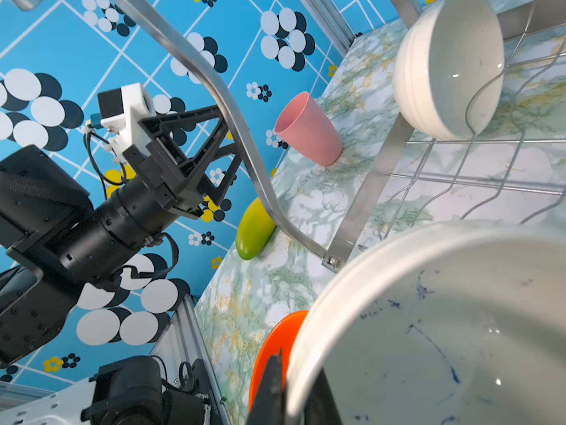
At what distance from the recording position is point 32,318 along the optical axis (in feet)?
0.81

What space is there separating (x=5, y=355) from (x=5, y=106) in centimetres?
43.9

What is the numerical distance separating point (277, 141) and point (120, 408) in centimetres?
57.9

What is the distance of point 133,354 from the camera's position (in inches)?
26.32

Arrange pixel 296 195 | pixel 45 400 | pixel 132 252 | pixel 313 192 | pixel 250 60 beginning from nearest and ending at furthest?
1. pixel 132 252
2. pixel 45 400
3. pixel 313 192
4. pixel 296 195
5. pixel 250 60

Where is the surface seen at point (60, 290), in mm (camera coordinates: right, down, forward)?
(-204, 66, 255)

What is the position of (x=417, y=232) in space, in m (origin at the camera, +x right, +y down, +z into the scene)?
(0.038, 0.005, 0.078)

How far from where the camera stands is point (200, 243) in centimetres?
68.4

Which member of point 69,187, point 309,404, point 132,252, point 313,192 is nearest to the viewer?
point 309,404

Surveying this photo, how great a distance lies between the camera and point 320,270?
376 millimetres

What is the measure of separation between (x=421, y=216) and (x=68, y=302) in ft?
1.17

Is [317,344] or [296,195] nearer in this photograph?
[317,344]

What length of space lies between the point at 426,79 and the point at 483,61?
9.7 cm

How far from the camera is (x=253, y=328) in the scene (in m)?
0.42

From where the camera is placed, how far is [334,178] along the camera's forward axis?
0.46m

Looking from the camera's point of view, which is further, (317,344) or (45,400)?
(45,400)

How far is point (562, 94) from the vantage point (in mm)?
258

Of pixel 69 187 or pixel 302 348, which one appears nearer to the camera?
pixel 302 348

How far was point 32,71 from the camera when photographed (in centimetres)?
48.8

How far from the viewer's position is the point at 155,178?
0.805 feet

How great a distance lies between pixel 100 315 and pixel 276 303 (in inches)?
18.10

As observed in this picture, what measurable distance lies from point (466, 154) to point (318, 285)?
0.22 m

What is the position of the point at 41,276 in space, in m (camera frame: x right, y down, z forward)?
(-0.215, 0.053, 0.247)
